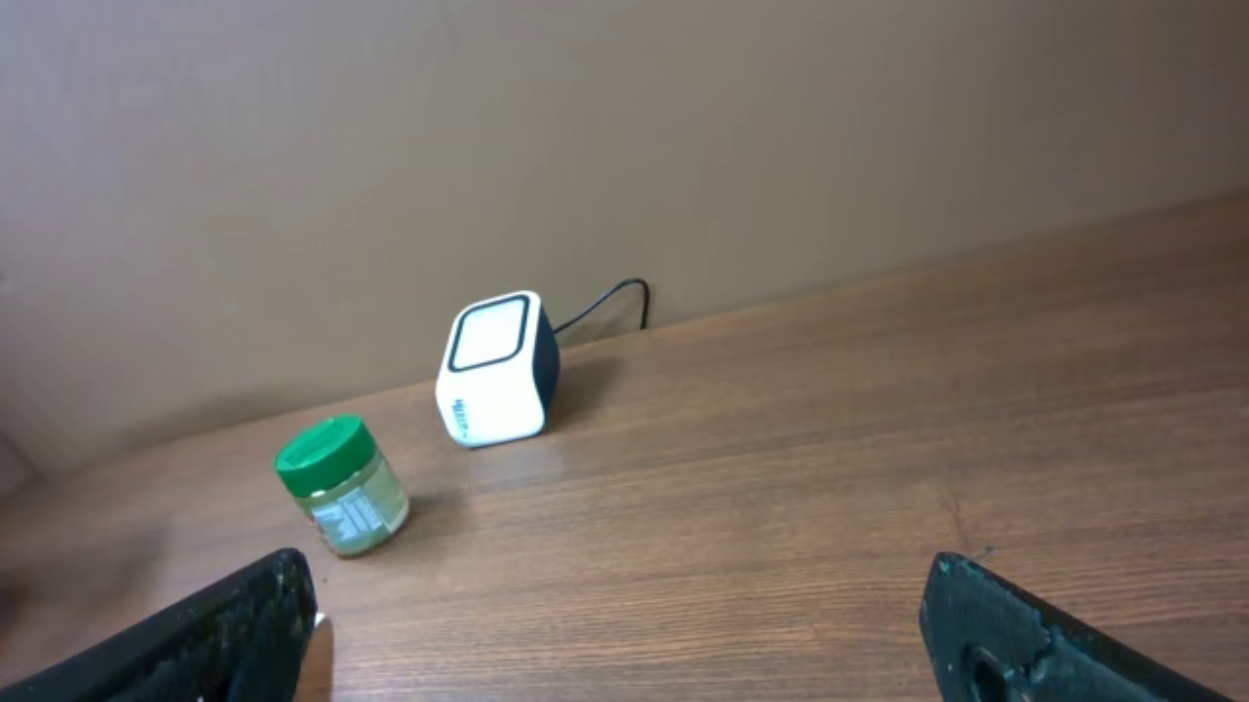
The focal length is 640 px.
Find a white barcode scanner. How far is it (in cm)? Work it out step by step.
Position in the image: (500, 359)
Endpoints: (438, 381), (559, 357)
Size in pixels = sqrt((559 - 438)^2 + (381 - 357)^2) = 123 px
Physical size: about 10.5 cm
Distance = focal length * physical size / size in pixels = 640 * 10.5 / 123 = 54.6 cm
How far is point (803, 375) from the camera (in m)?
0.480
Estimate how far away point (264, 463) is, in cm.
66.2
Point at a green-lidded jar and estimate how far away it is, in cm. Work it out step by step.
Position in the image: (332, 467)
Endpoints: (308, 429), (380, 543)
Size in pixels = sqrt((380 - 308)^2 + (543 - 429)^2) = 135 px
Physical size: about 9.8 cm
Distance = focal length * physical size / size in pixels = 640 * 9.8 / 135 = 46.5 cm
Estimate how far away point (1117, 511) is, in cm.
29.2
